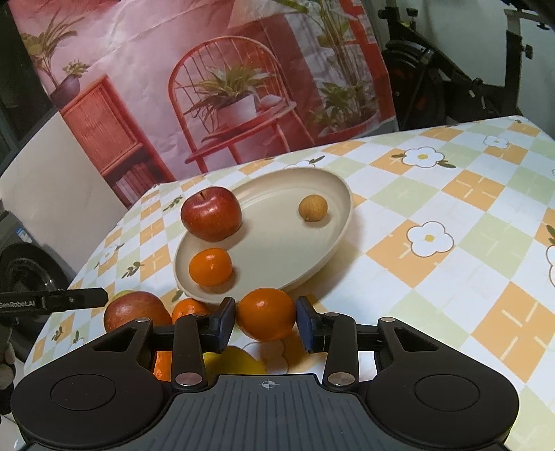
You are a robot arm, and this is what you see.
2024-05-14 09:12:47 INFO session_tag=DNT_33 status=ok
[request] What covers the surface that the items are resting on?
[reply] A checked tablecloth with flowers
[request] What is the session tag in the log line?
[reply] DNT_33
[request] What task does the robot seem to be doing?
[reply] It seems to be moving fruit between the table and the plate.
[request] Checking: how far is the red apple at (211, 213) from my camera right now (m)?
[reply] 0.27
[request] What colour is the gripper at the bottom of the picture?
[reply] Black
